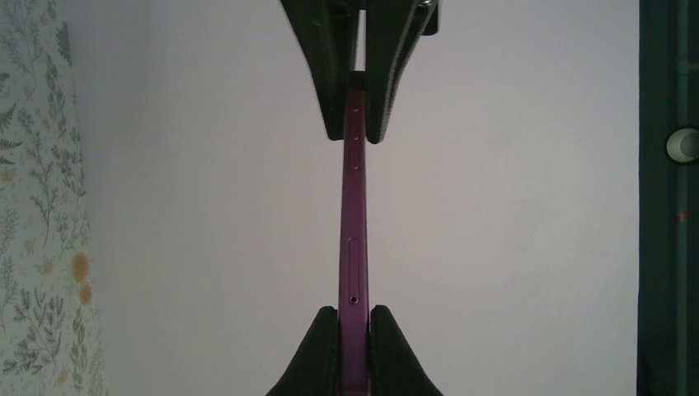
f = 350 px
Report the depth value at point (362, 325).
roughly 8.3 cm
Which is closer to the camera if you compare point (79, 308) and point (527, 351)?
point (79, 308)
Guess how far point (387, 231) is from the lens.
roughly 57.9 cm
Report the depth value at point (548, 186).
roughly 61.9 cm
